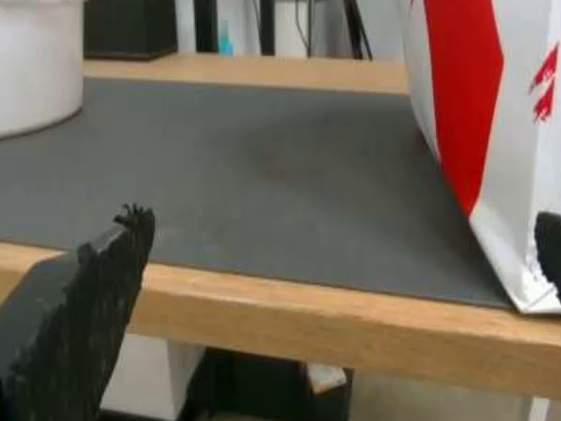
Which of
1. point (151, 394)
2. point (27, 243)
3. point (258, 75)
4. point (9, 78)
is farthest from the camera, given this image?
point (151, 394)

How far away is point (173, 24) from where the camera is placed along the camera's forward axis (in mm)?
899

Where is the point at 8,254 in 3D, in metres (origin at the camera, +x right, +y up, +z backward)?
(-0.165, -0.020, -0.292)

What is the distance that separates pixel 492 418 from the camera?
1.24m

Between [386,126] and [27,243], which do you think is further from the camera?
[386,126]

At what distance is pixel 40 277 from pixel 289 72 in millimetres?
662

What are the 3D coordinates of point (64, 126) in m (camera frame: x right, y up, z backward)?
(-0.221, 0.065, -0.494)

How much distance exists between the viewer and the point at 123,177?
1.236 ft

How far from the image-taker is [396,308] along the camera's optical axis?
23.7 centimetres

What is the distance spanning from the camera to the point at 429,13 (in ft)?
0.82

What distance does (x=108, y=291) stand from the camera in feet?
0.35

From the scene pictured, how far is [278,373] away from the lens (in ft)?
4.36

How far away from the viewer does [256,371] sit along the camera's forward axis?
1.34 meters

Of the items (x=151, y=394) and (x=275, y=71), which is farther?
(x=151, y=394)

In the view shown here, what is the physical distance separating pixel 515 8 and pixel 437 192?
0.15 m

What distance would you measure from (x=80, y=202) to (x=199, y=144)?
12.4 cm

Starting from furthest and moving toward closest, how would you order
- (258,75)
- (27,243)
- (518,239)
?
(258,75), (27,243), (518,239)

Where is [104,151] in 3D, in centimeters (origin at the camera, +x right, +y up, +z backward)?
(-15.5, 3.9, -42.4)

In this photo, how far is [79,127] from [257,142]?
190 millimetres

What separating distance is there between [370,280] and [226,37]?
3.735 ft

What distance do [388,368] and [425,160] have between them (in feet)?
0.63

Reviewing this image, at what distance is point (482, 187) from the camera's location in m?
0.23

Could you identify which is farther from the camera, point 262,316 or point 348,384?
point 348,384
